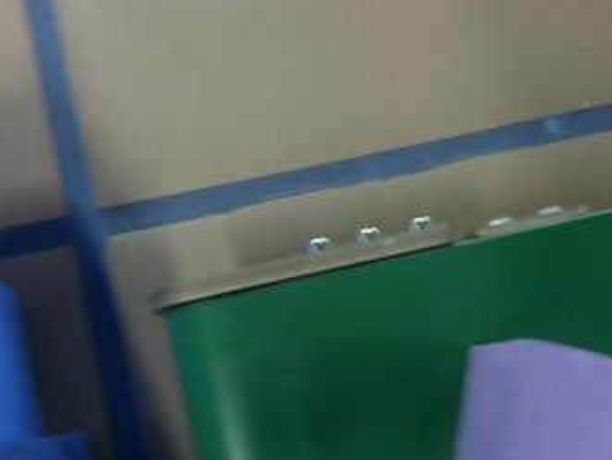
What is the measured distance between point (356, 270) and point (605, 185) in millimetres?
118

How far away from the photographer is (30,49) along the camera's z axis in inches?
12.33

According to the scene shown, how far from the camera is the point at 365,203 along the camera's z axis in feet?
0.976

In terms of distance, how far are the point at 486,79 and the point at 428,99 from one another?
0.072 feet

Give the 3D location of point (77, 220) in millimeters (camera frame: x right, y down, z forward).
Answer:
(-77, -3, 302)

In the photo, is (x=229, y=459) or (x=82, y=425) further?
(x=82, y=425)

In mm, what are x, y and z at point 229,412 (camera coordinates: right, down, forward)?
(-19, 46, 220)

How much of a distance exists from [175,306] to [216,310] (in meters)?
0.011

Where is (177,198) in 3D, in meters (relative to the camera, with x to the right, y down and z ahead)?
(-0.043, -0.011, 0.302)

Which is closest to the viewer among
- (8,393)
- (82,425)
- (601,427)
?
(601,427)

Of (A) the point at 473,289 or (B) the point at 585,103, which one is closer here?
(A) the point at 473,289

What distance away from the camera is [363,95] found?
303mm

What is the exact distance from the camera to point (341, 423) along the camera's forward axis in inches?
8.55

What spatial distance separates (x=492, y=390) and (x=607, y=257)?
47 millimetres

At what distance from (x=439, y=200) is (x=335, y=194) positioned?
3.6cm

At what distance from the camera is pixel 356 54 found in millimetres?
306

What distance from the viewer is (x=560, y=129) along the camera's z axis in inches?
11.71

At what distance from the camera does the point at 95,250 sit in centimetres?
30.0

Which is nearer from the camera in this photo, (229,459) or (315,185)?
(229,459)

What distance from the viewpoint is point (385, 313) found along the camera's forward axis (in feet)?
0.725

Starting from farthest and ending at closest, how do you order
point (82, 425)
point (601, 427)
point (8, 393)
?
point (82, 425) → point (8, 393) → point (601, 427)

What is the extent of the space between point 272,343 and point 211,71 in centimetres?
12.3

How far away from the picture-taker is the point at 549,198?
294 mm
